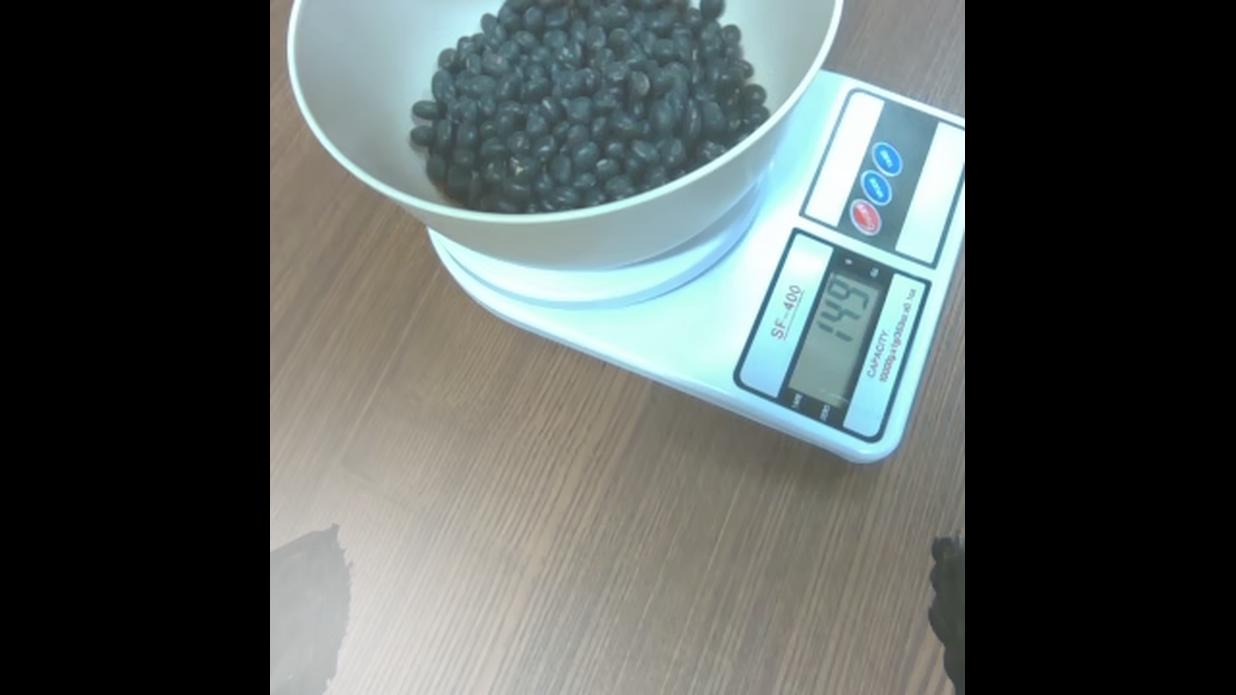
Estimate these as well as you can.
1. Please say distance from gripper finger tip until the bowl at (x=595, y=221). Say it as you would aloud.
Nine centimetres
